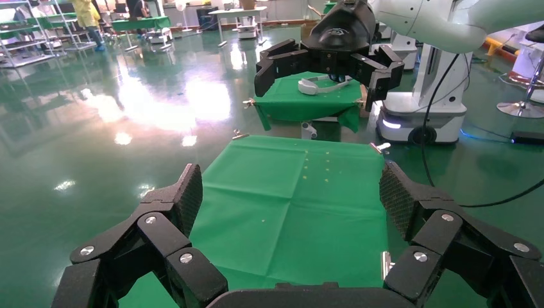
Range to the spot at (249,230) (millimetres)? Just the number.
699
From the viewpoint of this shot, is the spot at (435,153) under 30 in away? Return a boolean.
false
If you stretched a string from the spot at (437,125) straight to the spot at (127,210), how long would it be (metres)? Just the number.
1.935
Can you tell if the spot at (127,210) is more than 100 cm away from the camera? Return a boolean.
true
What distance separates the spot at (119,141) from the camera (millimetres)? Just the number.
2287
